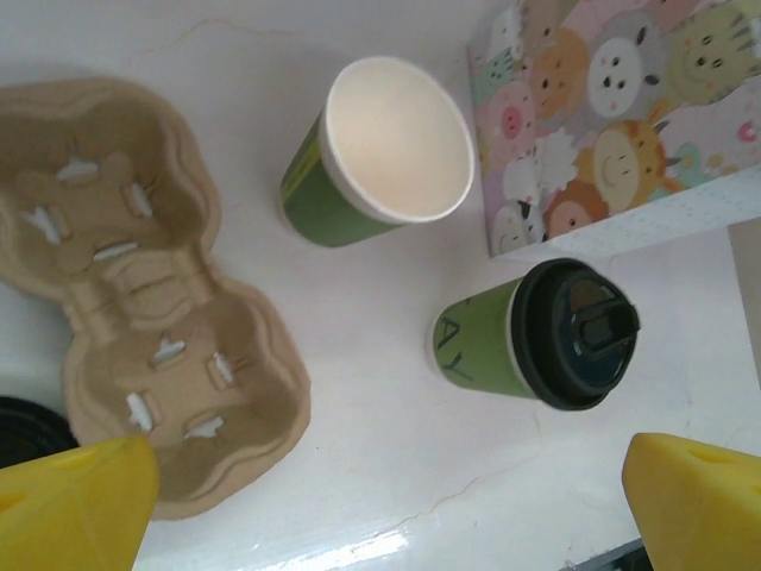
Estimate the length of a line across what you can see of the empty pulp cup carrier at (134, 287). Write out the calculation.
Actual size ≈ 21.2 cm
Opposite edges: (36, 84), (234, 493)
Size in pixels = sqrt((234 - 36)^2 + (493 - 84)^2) = 454 px
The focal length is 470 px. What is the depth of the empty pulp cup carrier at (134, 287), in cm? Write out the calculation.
Depth = focal length * actual size / size in pixels = 470 * 21.2 / 454 = 21.9 cm
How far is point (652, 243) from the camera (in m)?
0.366
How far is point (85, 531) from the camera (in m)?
0.074
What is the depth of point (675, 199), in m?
0.280
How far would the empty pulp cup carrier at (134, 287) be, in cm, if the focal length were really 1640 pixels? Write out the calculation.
Depth = focal length * actual size / size in pixels = 1640 * 21.2 / 454 = 76.6 cm
